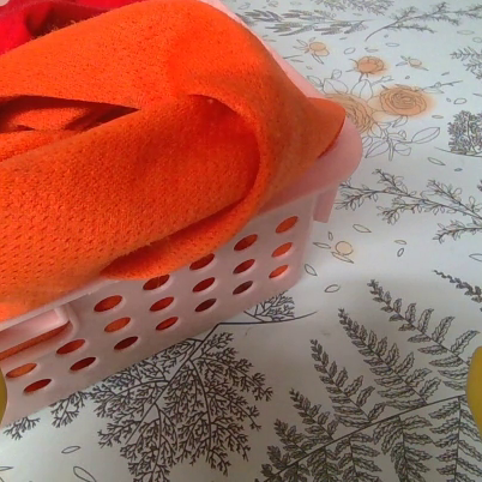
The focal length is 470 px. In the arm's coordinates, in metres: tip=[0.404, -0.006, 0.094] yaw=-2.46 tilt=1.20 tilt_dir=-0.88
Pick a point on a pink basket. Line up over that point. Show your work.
Pink basket: at (203, 291)
Where the gripper would land: (242, 471)
Offset right in the image ≈ -0.010 m
Offset up in the image ≈ 0.046 m
Image right, in the arm's axes = (cos(yaw), sin(yaw)) = (cos(-2.46), sin(-2.46)) = (-0.777, -0.630)
Image up, in the arm's axes = (-sin(yaw), cos(yaw)) = (0.630, -0.777)
Move = offset right × image right + offset up × image up = -0.010 × (-0.777, -0.630) + 0.046 × (0.630, -0.777) = (0.037, -0.029) m
Target = tip + move = (0.404, -0.006) + (0.037, -0.029) = (0.441, -0.035) m
Length of the move = √(0.037² + (-0.029)²) = 0.047 m
Already lined up (within 0.02 m)? 0.047 ≥ 0.02, so no
